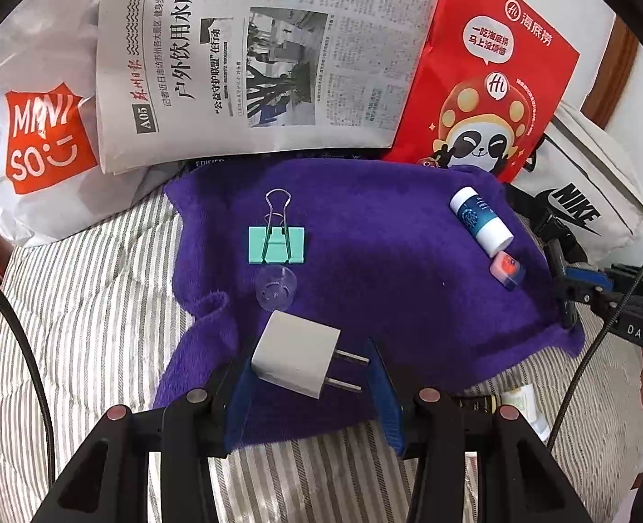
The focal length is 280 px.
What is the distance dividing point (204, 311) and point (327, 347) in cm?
7.4

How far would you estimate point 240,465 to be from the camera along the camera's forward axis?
125 mm

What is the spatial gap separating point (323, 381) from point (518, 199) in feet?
1.328

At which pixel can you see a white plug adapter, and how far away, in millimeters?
(294,353), 102 millimeters

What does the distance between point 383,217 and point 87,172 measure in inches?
10.20

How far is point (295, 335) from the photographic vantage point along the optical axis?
10.6 cm

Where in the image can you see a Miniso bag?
(31, 128)

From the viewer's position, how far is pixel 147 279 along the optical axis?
18.6 centimetres

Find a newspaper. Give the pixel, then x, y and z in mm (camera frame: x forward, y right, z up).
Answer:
(262, 56), at (167, -43, 158)

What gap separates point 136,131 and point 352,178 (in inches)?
7.58

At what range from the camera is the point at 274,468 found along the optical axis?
12.9 centimetres

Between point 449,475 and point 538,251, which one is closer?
point 449,475

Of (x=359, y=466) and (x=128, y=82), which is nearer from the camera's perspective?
(x=128, y=82)

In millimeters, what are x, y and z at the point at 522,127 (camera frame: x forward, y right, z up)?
(257, 259, 174)

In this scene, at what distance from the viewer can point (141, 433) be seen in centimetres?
5.7

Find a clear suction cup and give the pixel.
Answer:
[276,290]

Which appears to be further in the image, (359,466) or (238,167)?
(238,167)

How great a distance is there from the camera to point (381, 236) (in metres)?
0.245

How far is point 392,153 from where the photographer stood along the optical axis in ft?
0.919

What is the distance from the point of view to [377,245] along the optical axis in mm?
237

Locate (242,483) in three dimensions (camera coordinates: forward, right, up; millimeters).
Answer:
(119, -45, -128)

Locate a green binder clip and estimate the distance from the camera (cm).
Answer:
(277,240), 20.2 cm

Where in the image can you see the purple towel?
[385, 265]
